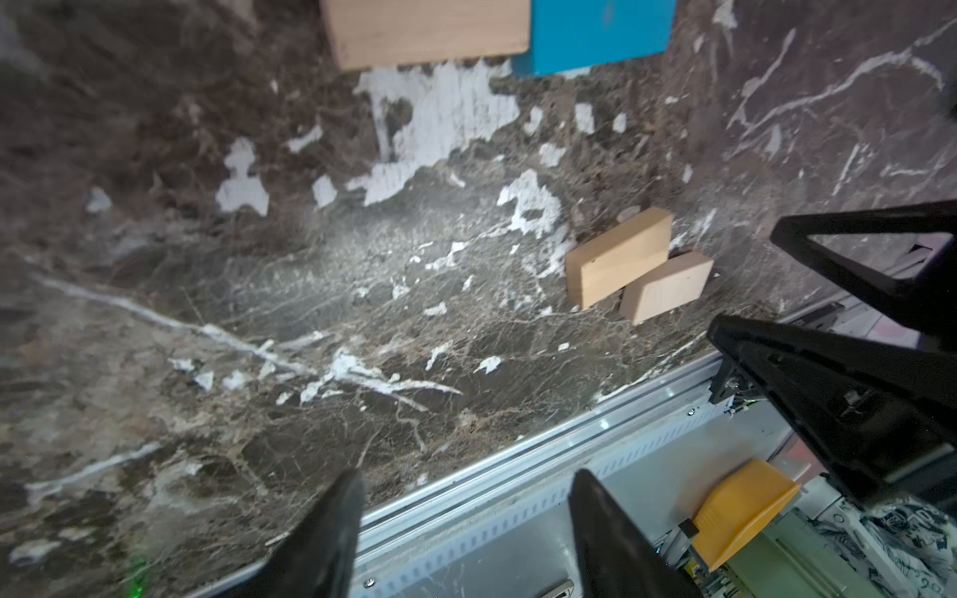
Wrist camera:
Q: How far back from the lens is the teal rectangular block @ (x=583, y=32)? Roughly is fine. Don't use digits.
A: One hundred ten millimetres.
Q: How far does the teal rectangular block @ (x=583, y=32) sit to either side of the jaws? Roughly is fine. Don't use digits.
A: Thirty-eight millimetres right.
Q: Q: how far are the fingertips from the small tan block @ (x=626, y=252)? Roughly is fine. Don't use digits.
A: One hundred thirty-six millimetres.
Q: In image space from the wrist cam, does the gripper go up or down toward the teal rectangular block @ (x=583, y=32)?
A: Up.
